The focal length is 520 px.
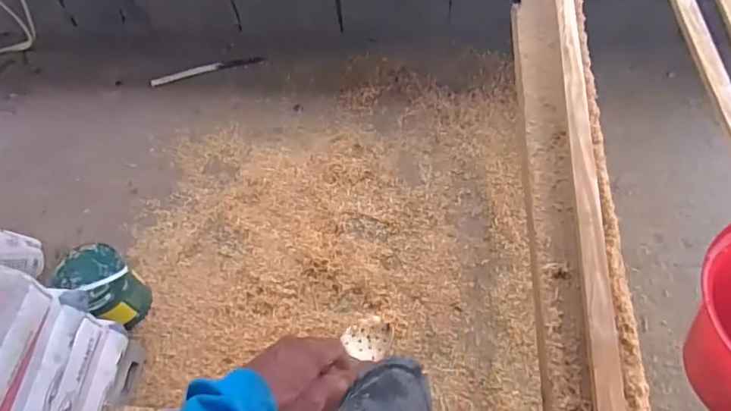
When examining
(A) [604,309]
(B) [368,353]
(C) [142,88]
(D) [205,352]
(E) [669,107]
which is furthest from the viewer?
(C) [142,88]

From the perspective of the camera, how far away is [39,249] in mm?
1616

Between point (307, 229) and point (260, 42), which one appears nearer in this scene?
point (307, 229)

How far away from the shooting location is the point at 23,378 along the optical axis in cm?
93.6

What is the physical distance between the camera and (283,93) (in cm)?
195.5

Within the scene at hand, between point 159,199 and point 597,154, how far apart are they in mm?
1351

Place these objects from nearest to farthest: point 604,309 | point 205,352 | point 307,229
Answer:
point 604,309 < point 205,352 < point 307,229

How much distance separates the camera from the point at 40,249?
161.9cm

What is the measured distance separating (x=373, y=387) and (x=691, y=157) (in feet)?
5.092

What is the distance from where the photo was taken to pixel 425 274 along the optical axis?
150.4cm

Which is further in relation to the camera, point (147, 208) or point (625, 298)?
point (147, 208)

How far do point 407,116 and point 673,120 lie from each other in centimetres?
90.8

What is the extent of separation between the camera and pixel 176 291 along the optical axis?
61.06 inches

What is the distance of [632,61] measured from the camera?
5.896ft

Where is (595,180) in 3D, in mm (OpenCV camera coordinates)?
(424, -47, 962)

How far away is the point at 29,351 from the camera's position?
37.08 inches

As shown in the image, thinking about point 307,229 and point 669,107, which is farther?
point 669,107

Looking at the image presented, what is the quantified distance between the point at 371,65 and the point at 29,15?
1.336 metres

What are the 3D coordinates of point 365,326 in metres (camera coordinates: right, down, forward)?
(-0.001, 0.272, 1.174)

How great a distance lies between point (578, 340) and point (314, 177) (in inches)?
41.68

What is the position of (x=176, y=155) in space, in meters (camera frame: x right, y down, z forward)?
(-0.663, -0.177, 1.829)

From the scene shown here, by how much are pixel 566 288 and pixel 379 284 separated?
0.669m

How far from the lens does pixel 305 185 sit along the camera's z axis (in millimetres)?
1702
